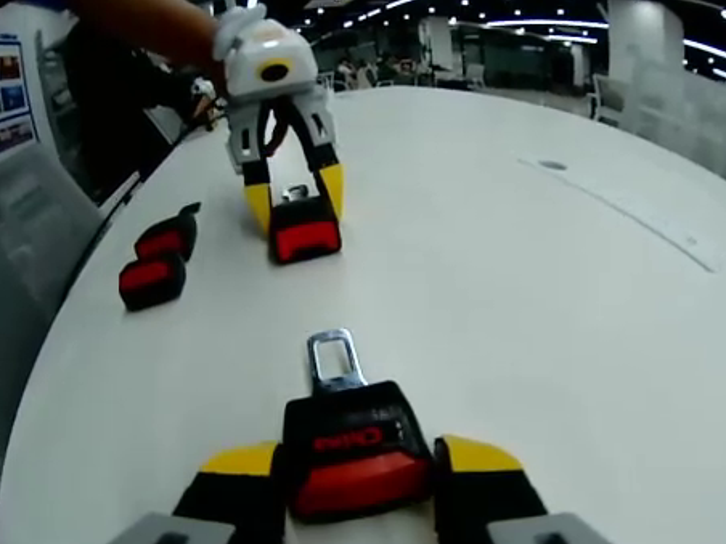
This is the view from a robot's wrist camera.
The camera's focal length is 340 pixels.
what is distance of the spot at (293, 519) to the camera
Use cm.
10
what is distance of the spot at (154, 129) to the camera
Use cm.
92
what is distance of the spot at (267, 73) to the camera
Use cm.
22
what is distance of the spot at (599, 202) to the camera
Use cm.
30
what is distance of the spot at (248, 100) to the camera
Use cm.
25
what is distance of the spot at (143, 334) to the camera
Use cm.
20
